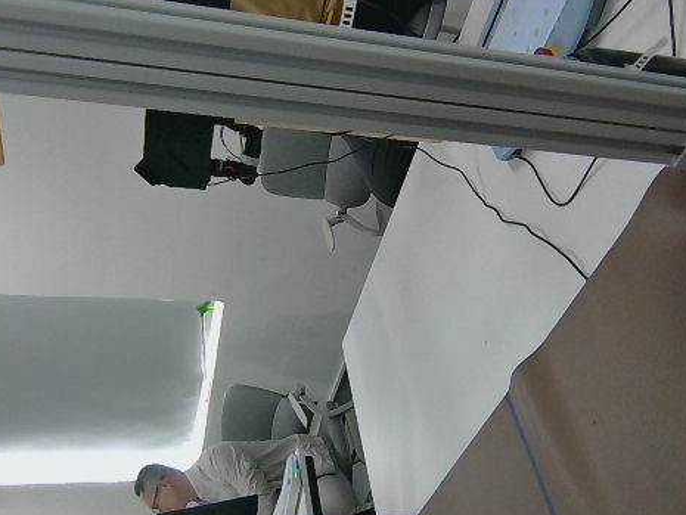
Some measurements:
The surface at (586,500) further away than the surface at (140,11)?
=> Yep
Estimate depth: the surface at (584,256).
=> 87.3 centimeters
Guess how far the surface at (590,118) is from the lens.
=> 51.2 centimeters
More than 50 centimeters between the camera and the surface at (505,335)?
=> Yep
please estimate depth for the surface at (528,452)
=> 77.9 centimeters
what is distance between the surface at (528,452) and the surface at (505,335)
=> 28.7 centimeters
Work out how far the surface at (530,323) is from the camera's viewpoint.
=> 98.0 centimeters
